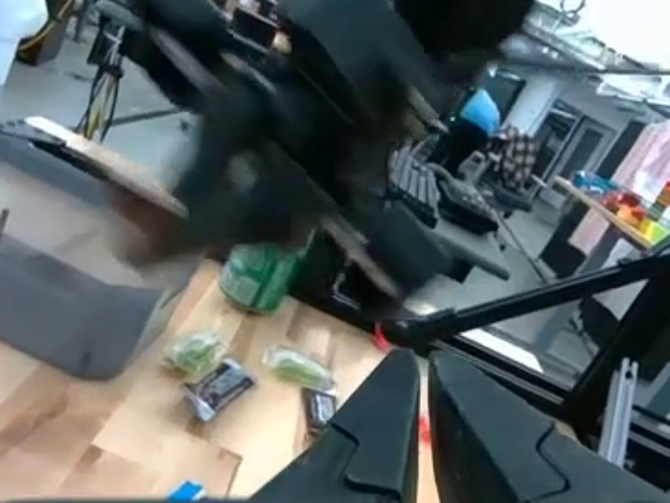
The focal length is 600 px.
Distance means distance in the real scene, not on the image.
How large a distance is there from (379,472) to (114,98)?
122.9cm

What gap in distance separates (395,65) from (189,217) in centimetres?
10.3

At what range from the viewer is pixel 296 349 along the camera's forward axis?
1.818 ft

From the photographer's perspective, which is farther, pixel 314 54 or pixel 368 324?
pixel 368 324

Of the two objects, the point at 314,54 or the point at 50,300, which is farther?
the point at 50,300

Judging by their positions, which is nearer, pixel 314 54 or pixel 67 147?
pixel 314 54

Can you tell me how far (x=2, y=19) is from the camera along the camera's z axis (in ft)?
10.96

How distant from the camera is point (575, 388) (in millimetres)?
685

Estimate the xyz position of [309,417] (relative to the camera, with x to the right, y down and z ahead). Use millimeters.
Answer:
(-20, 133, 474)

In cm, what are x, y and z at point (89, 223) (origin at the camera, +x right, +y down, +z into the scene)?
(-21.6, -2.5, 53.9)

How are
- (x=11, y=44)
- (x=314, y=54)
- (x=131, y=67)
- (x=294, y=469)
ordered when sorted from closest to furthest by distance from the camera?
(x=294, y=469)
(x=314, y=54)
(x=131, y=67)
(x=11, y=44)

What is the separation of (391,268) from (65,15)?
454.0 centimetres

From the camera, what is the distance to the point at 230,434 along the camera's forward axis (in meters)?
0.41

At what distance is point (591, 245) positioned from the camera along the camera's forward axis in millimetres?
3273

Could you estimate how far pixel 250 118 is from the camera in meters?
0.26

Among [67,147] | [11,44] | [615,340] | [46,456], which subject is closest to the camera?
[46,456]

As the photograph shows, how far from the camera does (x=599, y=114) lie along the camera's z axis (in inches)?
154.67

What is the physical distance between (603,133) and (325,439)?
14.263ft

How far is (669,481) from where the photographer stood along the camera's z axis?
0.70 metres

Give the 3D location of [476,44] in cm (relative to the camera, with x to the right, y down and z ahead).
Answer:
(6.6, -9.6, 27.6)

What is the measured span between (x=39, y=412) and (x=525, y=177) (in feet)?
12.97

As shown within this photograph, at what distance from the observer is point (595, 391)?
2.189ft

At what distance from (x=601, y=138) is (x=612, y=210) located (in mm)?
1812
